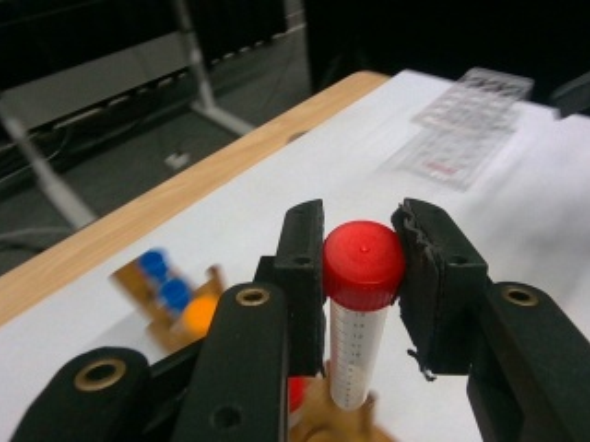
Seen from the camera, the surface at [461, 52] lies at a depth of 110.7 cm.
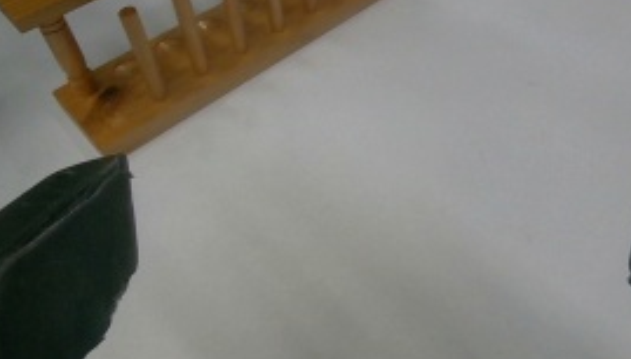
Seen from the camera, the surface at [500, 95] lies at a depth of 30.3 cm.
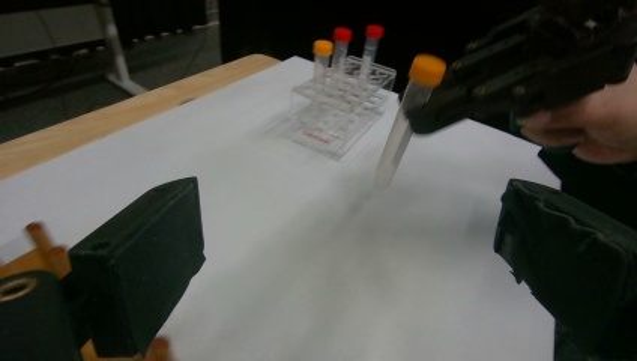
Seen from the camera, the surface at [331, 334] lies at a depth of 24.7 cm.
